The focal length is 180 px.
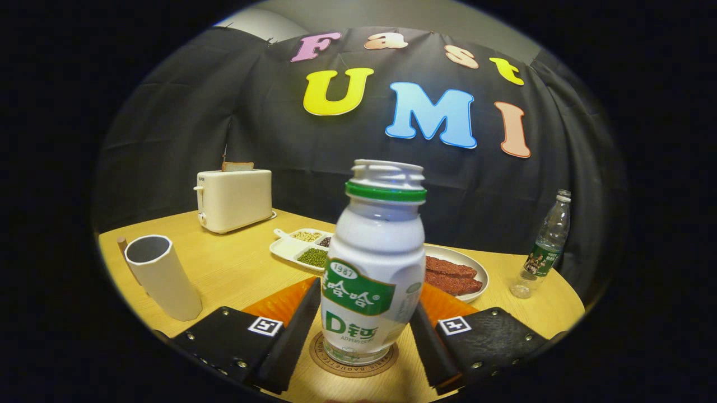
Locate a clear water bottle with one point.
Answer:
(542,249)

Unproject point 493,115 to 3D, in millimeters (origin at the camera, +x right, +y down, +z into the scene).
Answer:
(540, -445, 512)

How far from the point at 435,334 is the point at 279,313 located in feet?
0.28

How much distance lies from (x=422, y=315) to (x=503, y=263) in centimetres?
44.1

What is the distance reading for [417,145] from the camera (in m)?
0.62

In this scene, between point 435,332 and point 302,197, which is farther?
point 302,197

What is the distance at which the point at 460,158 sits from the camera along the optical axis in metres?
0.59

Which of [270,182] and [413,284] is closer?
[413,284]

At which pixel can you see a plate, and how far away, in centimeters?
[481, 271], 27.5 centimeters

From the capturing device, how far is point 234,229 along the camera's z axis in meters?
0.39

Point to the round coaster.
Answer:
(353, 370)

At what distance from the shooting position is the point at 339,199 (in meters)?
0.73

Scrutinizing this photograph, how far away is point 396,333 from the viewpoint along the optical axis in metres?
0.10

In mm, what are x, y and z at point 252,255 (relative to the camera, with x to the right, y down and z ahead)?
(-211, 102, 295)

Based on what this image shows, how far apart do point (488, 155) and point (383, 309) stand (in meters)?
0.73

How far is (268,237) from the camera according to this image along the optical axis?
0.39 m

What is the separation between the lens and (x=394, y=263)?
2.91 inches

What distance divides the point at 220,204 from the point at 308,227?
0.25 metres

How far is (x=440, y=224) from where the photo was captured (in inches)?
25.29
